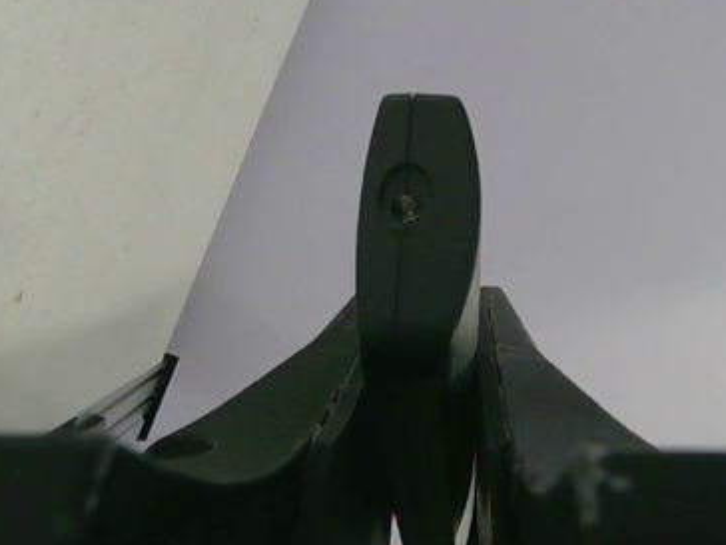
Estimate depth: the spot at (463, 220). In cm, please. Roughly 8.6 cm
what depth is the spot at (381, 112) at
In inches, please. Roughly 3.5 in
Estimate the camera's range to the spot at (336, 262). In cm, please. Roughly 84.5 cm
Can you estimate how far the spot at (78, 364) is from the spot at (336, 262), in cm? Roughly 34.1 cm
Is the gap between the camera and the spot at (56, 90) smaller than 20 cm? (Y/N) N
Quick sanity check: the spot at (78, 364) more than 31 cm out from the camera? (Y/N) Y
